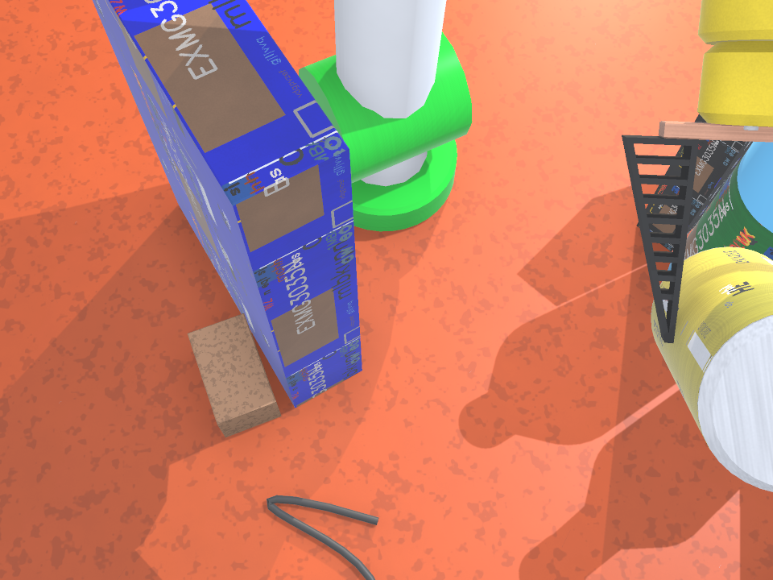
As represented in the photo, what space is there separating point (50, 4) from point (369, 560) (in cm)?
61.9

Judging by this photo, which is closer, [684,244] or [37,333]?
[684,244]

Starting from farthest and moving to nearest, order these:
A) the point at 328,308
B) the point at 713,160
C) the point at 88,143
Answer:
the point at 88,143 → the point at 713,160 → the point at 328,308

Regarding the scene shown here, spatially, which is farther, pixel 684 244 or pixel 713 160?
pixel 713 160

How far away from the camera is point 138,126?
2.529 ft

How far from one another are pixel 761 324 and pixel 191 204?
1.385 ft

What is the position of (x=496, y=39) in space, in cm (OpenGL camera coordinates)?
(10.7, 24.4, -81.7)

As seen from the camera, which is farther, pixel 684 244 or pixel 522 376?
pixel 522 376

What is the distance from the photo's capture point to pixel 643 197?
324mm

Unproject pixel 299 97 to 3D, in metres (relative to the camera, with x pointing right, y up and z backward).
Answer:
(-0.042, 0.093, -0.404)

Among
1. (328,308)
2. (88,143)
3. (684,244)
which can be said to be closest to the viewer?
(684,244)

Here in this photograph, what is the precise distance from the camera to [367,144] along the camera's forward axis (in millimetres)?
619

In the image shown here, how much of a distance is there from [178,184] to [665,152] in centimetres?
43.4

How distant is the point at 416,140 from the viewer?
64.0cm

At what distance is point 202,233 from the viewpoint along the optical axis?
63.9cm

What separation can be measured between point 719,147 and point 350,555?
0.39 m

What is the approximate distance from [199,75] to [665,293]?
241mm

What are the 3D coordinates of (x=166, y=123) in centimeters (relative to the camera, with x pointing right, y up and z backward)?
(-12.4, 9.4, -47.3)

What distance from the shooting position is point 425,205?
27.64 inches

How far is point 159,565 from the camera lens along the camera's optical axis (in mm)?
608

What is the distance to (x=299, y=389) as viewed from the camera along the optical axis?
628mm

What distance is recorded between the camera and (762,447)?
0.932ft

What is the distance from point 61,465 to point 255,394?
0.527ft
